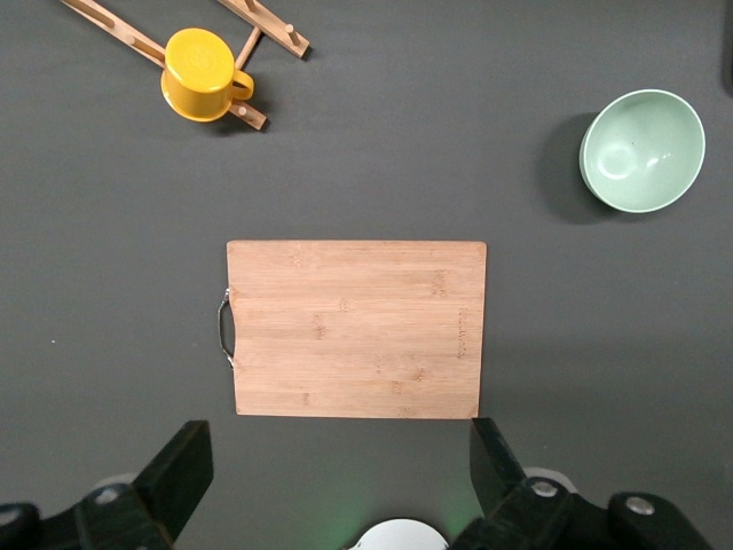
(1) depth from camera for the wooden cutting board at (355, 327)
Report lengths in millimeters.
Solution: It's about 583 mm away.
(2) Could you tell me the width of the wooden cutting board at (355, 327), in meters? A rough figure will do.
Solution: Best guess: 0.33 m.
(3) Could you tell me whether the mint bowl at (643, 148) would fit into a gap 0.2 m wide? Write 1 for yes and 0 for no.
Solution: 1
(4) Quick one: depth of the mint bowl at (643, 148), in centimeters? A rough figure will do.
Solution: I'd say 54 cm.
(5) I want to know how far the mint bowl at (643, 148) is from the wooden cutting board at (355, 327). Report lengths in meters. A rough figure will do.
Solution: About 0.42 m, straight-line.
